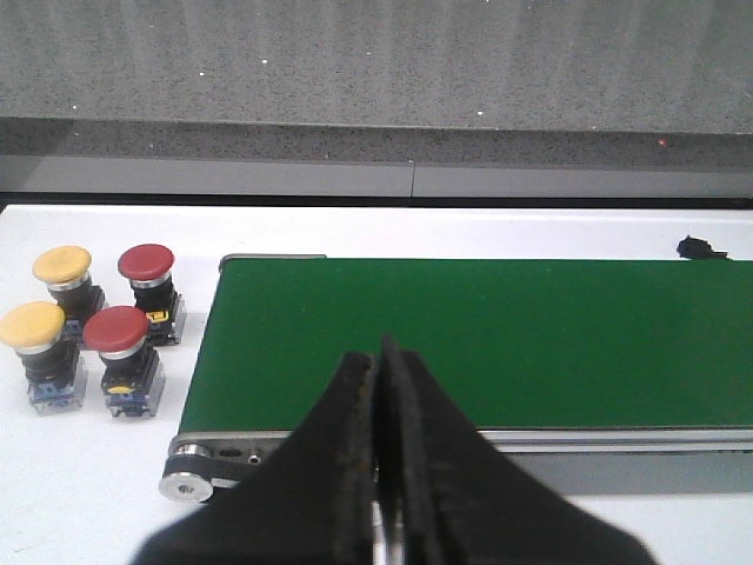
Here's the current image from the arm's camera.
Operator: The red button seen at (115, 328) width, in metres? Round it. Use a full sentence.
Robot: The span of the red button seen at (115, 328) from edge to edge is 0.04 m.
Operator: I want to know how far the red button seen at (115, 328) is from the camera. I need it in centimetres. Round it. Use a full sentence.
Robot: Relative to the camera, the red button seen at (115, 328) sits at a depth of 37 cm.
